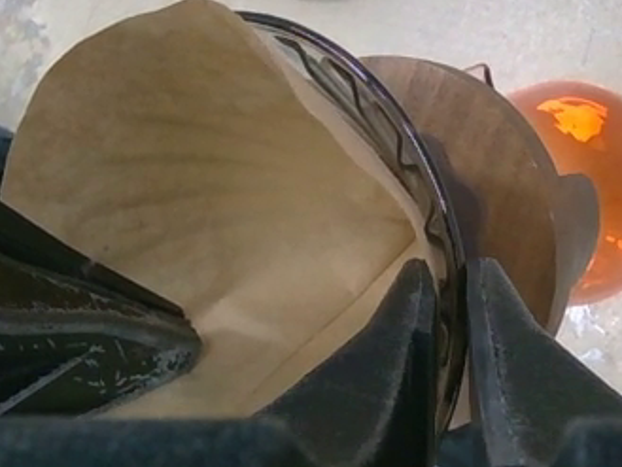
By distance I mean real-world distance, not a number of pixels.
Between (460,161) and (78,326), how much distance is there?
0.262ft

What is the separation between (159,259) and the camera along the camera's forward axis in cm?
20.3

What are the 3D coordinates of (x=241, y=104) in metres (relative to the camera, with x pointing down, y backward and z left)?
(-0.028, -0.180, 0.014)

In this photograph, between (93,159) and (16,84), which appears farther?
(16,84)

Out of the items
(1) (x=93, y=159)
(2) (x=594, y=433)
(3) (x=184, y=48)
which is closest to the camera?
(2) (x=594, y=433)

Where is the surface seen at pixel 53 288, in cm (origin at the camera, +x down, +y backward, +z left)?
(0.9, -15.6, 4.4)

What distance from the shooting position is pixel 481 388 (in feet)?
0.284

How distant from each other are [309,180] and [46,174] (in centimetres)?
5.8

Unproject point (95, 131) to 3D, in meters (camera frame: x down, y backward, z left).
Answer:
(-0.023, -0.190, 0.046)

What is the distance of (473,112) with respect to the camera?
177mm

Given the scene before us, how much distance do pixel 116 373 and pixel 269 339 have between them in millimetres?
36

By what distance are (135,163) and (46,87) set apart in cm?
2.4

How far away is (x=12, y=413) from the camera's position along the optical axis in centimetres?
16.5

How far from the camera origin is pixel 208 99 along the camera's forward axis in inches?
7.10

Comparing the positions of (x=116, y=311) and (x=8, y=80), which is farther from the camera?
(x=8, y=80)

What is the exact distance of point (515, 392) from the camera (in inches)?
3.28

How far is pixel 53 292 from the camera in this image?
0.505 feet

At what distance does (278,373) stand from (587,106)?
0.571 ft

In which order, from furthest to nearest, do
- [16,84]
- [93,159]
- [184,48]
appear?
[16,84] > [93,159] > [184,48]

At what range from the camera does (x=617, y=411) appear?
0.257ft

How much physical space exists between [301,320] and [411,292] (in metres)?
0.082

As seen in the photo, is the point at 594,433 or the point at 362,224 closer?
the point at 594,433

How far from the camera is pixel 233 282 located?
0.205 meters
